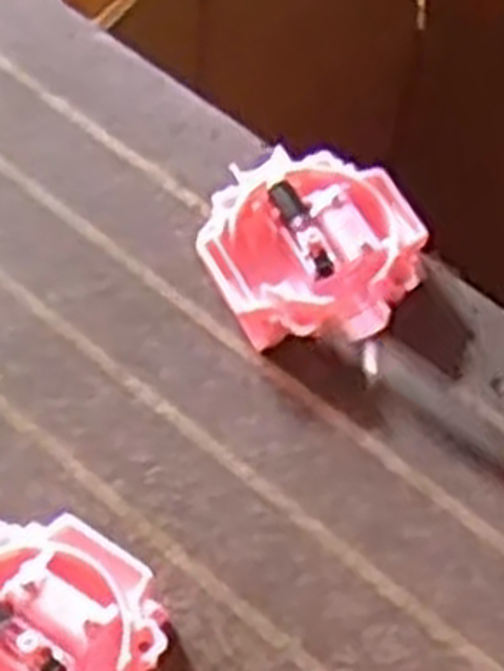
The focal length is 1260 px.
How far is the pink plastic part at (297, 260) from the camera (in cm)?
31.3
